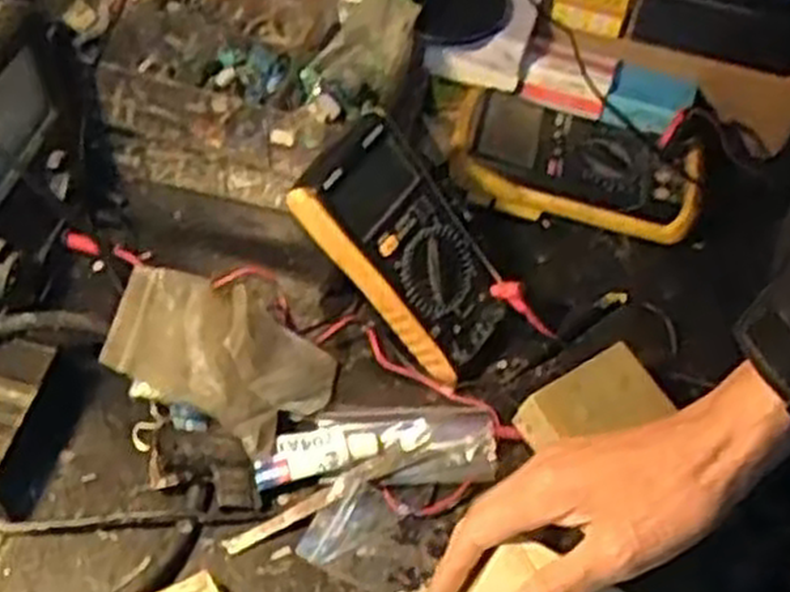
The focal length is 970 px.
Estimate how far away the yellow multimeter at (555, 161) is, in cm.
74.0
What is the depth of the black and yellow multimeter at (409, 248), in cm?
62.9
